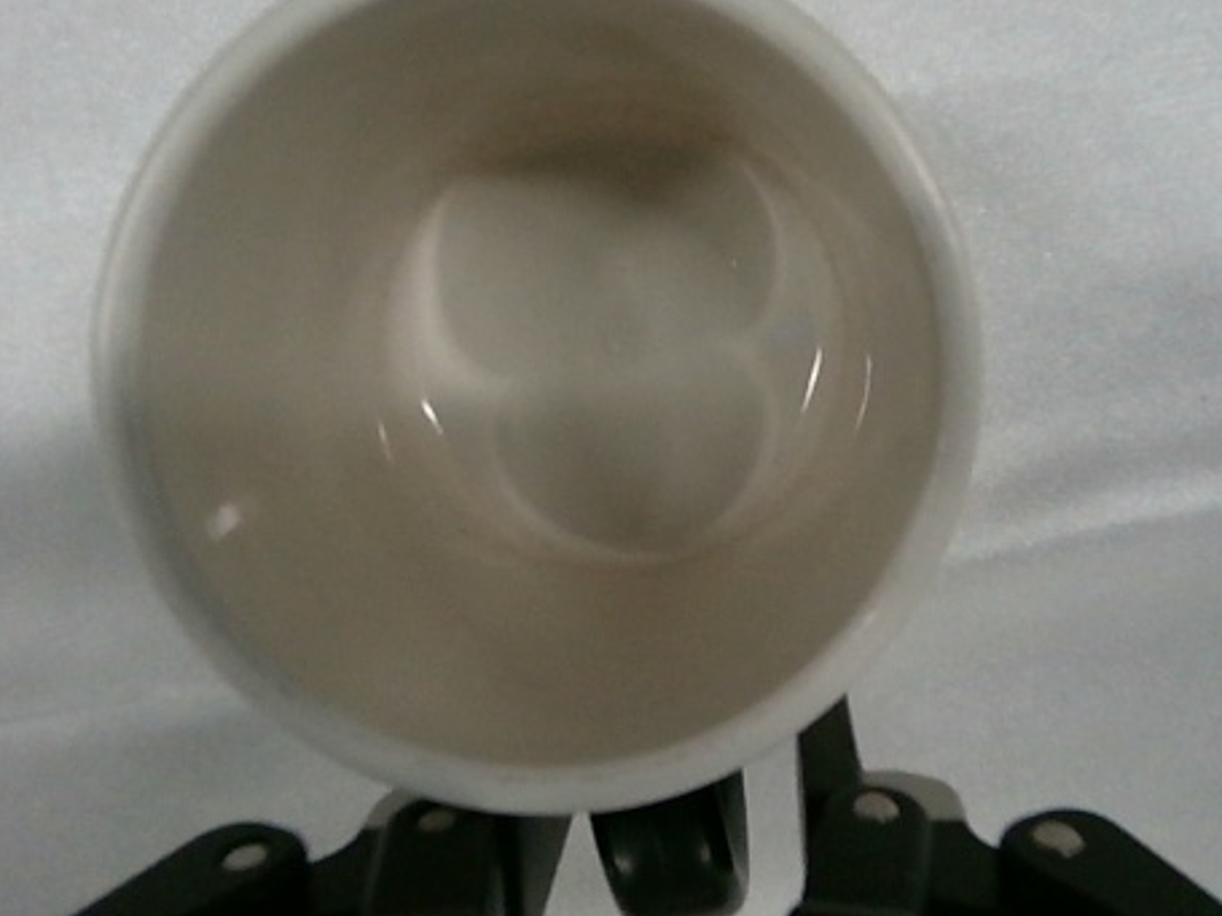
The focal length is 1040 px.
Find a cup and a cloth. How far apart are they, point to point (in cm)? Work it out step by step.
Cup: pixel (538, 323), depth ~ 19.3 cm
Cloth: pixel (1129, 63), depth ~ 19.7 cm
Difference in the image plane ~ 12.2 cm
Depth difference = 19.7 - 19.3 = 0.4 cm
Straight-line distance = sqrt(difference in the image plane**2 + depth difference**2) = sqrt(12.2**2 + 0.4**2) = 12.2 cm
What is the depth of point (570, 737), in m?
0.128
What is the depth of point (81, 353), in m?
0.196
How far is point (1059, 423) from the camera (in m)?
0.200
